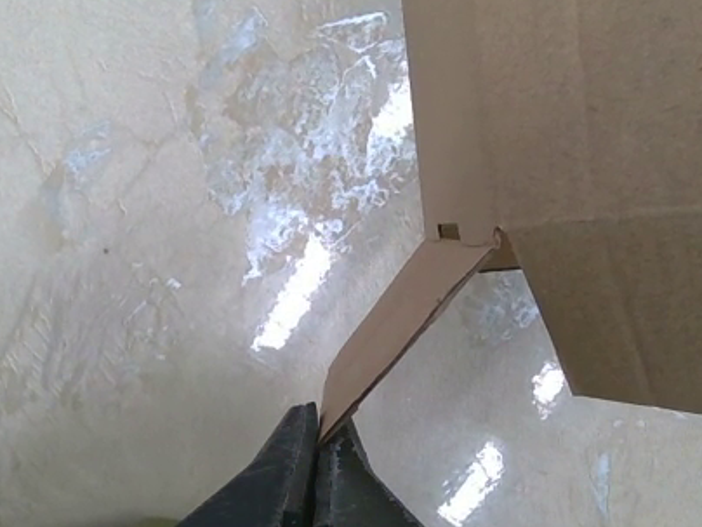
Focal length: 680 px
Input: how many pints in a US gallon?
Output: There are 8 US pints in a US gallon.
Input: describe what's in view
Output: A dark gripper at the bottom edge is holding or touching a flap of an open brown box, above a shiny, scuffed pale floor.
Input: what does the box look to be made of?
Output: It looks like brown cardboard.
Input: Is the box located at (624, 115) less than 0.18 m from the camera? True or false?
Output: true
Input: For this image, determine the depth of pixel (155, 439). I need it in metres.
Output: ~0.269 m
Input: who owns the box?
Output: Can't tell from the photo.
